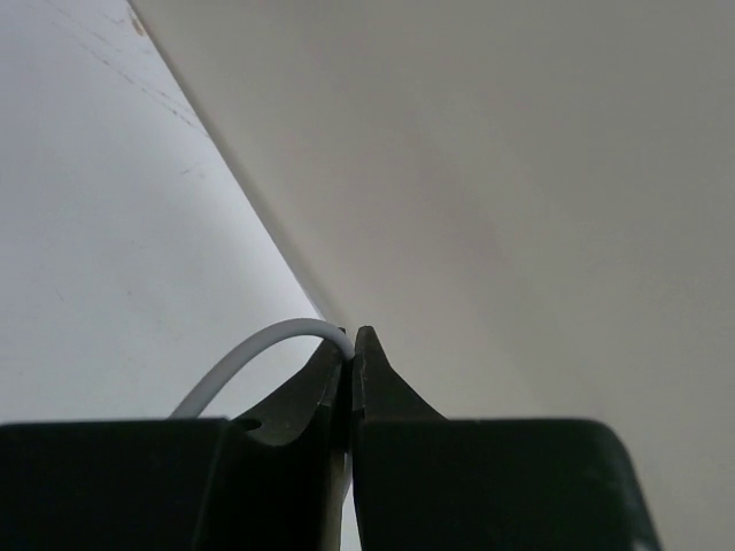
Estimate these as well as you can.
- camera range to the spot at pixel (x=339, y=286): 63.8 centimeters
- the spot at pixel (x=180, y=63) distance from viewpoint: 64.4 centimeters
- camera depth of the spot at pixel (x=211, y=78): 62.1 centimeters
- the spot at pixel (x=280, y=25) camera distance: 52.4 centimeters
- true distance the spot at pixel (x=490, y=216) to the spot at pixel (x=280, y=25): 32.9 centimeters
